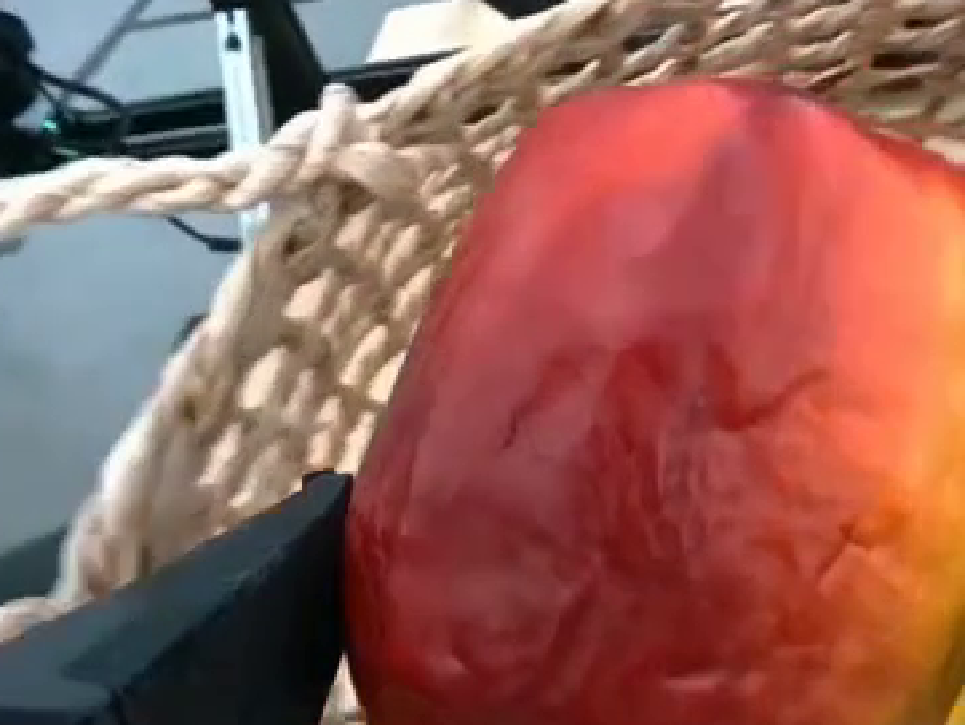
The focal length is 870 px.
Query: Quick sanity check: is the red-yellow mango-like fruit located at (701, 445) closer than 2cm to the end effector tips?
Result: nope
